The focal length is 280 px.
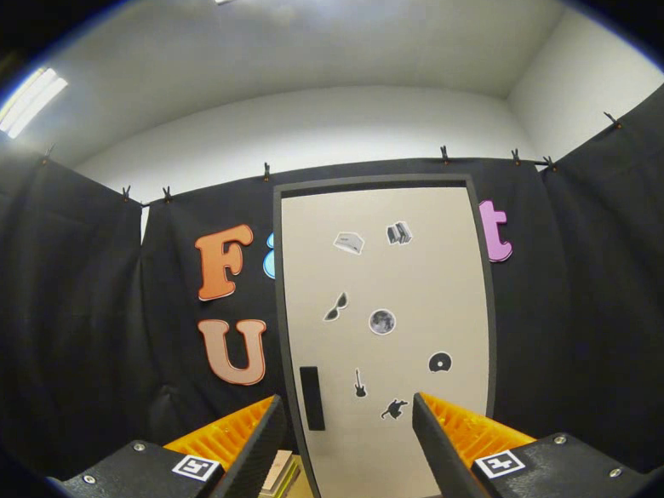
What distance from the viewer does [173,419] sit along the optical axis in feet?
2.618

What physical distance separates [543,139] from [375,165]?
4.663ft

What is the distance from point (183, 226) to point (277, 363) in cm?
78.3

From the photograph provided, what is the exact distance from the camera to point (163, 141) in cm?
180.7

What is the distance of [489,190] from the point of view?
1.027 metres

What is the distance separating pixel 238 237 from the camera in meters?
1.056

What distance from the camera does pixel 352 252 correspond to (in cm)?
45.8

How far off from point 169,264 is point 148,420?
774 millimetres

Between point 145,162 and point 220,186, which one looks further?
point 145,162

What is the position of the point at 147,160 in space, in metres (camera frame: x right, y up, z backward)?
(-1.463, 0.859, -1.764)

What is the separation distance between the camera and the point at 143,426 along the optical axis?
68.7 centimetres

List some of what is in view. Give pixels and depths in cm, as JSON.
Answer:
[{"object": "black vertical handle", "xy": [311, 398], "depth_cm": 38.9}, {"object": "shoe cabinet", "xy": [386, 339], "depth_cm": 41.5}]

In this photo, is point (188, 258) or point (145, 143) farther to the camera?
point (145, 143)

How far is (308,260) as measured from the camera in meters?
0.461

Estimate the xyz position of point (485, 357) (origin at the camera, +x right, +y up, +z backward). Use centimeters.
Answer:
(26.1, -20.6, -38.8)

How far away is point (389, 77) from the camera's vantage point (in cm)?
171.1

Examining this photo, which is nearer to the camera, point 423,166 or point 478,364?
point 478,364

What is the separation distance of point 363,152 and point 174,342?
1.502 meters
